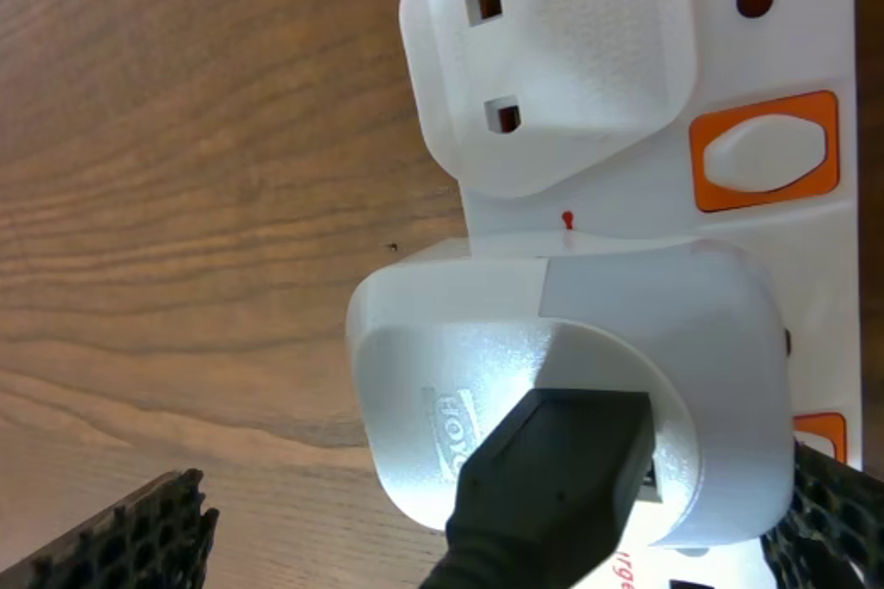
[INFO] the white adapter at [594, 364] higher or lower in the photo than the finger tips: Higher.
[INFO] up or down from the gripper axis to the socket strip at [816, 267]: Up.
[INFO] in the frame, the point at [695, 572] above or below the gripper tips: Below.
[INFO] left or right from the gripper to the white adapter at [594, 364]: Right.
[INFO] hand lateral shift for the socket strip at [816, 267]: Right: 0.058 metres.
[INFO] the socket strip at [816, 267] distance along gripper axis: 0.011 metres.
